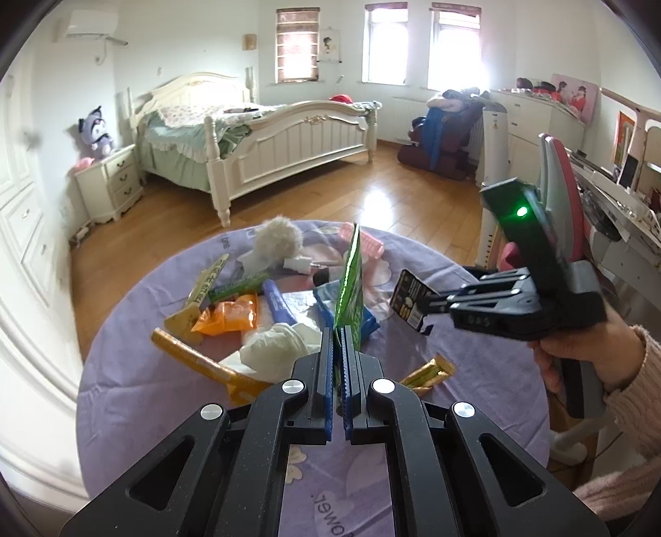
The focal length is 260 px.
depth to the thin black packet at [410, 302] (m) = 0.27
sensor-to-point [373, 99] distance (m) = 3.03
nearest to cam (point [271, 142]|the purple table at [135, 389]) = purple table at [135, 389]
point [343, 198] distance from lens (m) = 1.84
sensor-to-point [321, 69] distance (m) = 3.08
point [505, 138] observed depth (m) = 0.53
sensor-to-point [172, 186] distance (m) = 2.16
